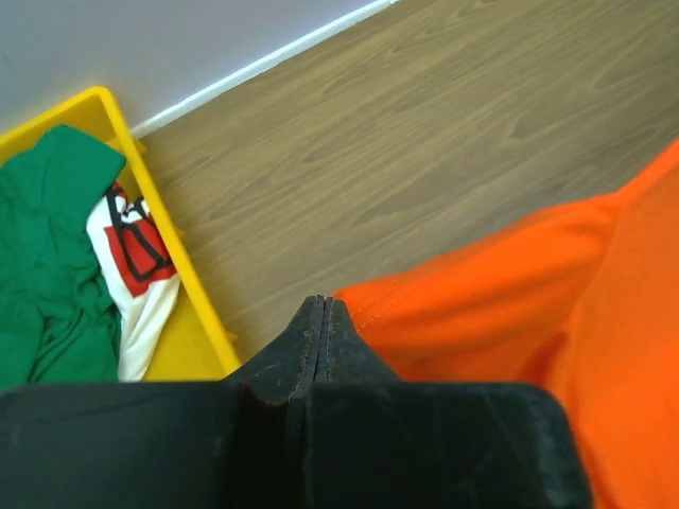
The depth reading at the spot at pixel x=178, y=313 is 15.9 inches.
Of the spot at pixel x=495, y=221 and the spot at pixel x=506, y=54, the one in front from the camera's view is the spot at pixel x=495, y=221.
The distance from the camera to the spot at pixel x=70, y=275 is 14.4 inches.
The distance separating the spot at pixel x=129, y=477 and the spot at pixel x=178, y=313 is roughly 15.9 inches.
